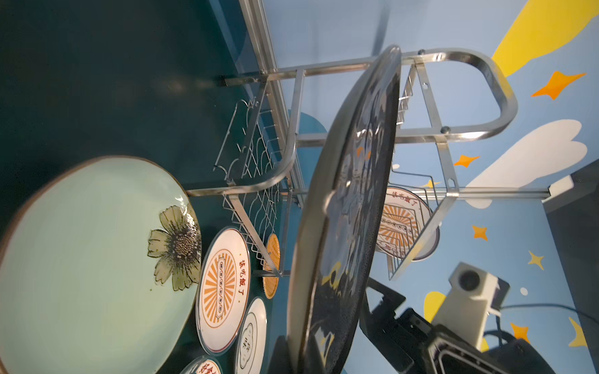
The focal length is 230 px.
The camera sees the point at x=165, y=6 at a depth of 28.0 centimeters.
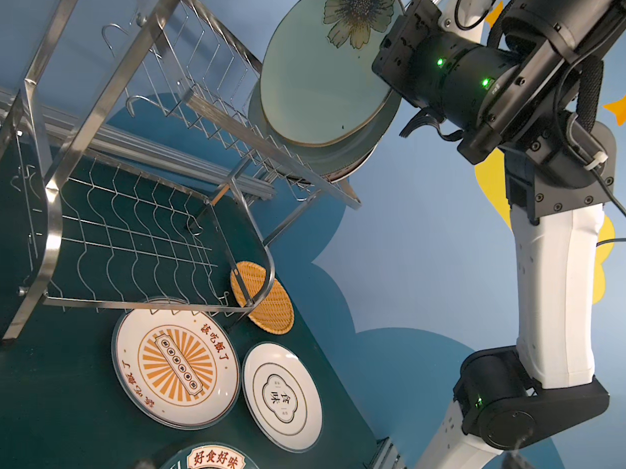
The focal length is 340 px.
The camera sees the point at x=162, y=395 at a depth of 43.4 centimeters.
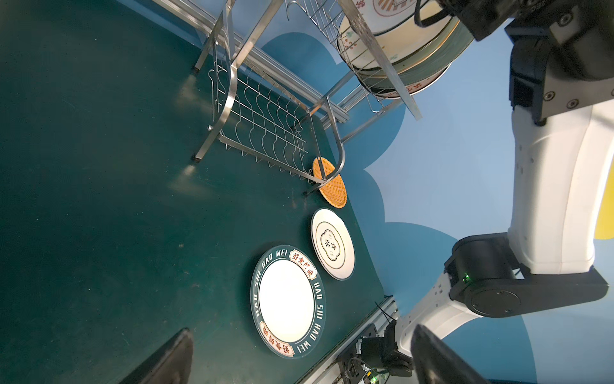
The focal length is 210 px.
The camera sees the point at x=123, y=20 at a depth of 39.3 centimeters.
